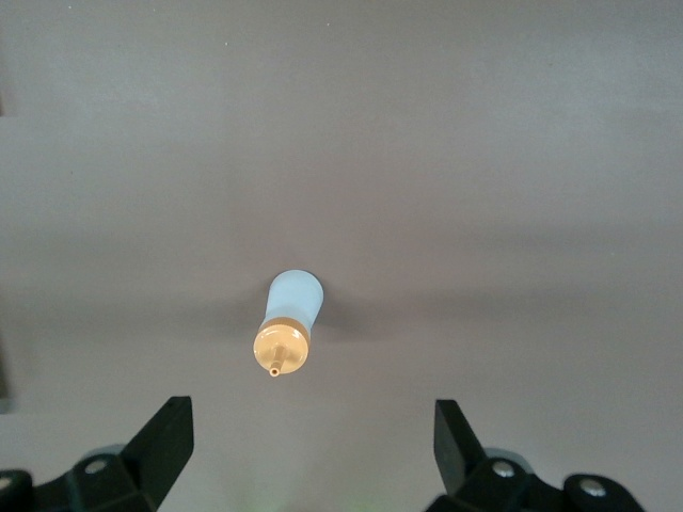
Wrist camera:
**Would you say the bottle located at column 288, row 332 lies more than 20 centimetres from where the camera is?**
yes

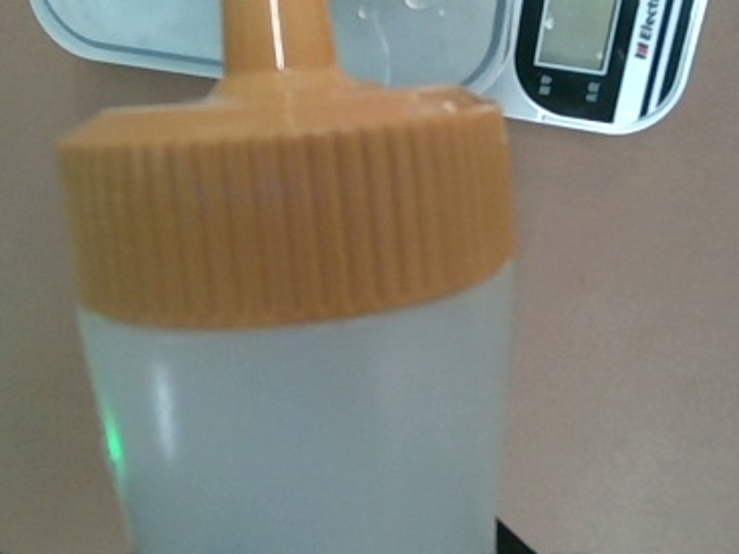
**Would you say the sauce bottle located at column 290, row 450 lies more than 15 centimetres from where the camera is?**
no

